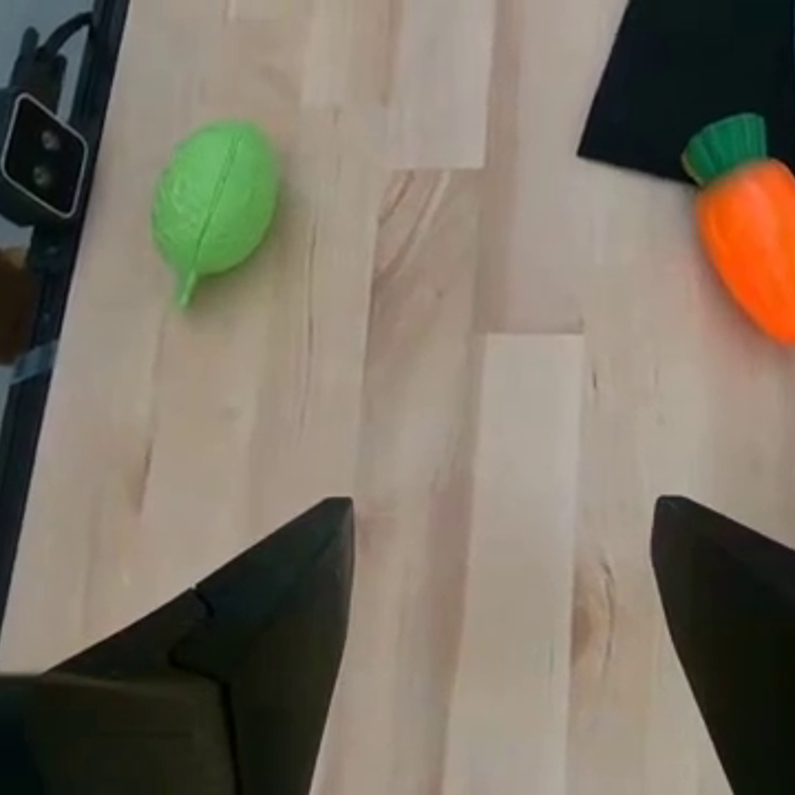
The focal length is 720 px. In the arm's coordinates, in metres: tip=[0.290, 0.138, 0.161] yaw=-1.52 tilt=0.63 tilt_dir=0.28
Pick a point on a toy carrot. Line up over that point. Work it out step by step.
Toy carrot: at (754, 213)
Where the gripper would land: (548, 560)
Error right in the image ~ 0.079 m
Error up in the image ~ 0.122 m
Image right, in the arm's axes = (cos(yaw), sin(yaw)) = (cos(-1.52), sin(-1.52)) = (0.051, -0.999)
Image up, in the arm's axes = (-sin(yaw), cos(yaw)) = (0.999, 0.051)
Move = error right * image right + error up * image up = 0.079 * (0.051, -0.999) + 0.122 * (0.999, 0.051) = (0.126, -0.073) m
New position = tip + move = (0.290, 0.138) + (0.126, -0.073) = (0.416, 0.065) m
Length of the move = sqrt(0.126**2 + (-0.073)**2) = 0.146 m
Already lined up (within 0.02 m)? 0.146 >= 0.02, so no
